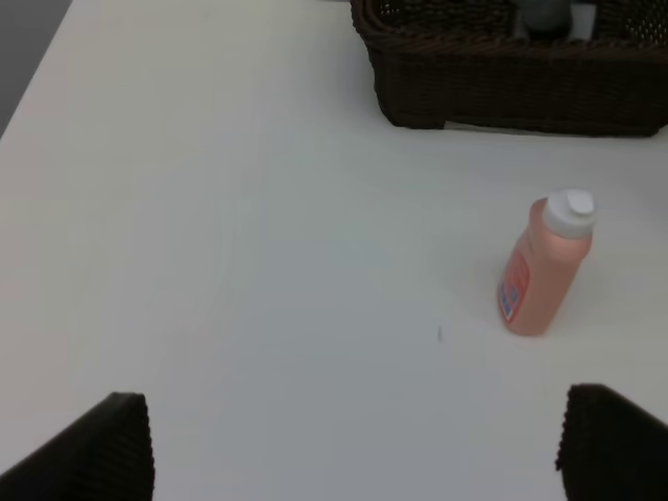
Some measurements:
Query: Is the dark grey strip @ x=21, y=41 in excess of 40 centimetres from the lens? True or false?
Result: true
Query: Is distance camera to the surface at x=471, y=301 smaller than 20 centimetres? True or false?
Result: false
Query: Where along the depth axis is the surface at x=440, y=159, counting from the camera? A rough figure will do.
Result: 51 centimetres
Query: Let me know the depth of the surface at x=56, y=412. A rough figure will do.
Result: 37 centimetres
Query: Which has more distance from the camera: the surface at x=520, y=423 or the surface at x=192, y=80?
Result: the surface at x=192, y=80
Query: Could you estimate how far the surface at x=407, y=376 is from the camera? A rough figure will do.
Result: 39 centimetres
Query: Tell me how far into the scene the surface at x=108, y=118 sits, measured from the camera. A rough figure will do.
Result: 53 centimetres
